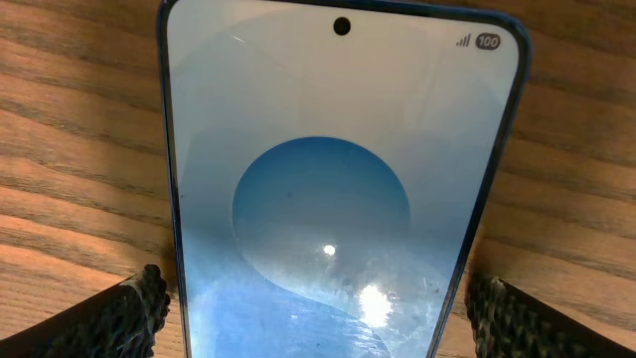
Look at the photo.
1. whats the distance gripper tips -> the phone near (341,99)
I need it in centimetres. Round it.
6 cm
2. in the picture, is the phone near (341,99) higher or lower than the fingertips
higher
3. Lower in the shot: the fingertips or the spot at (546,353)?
the spot at (546,353)
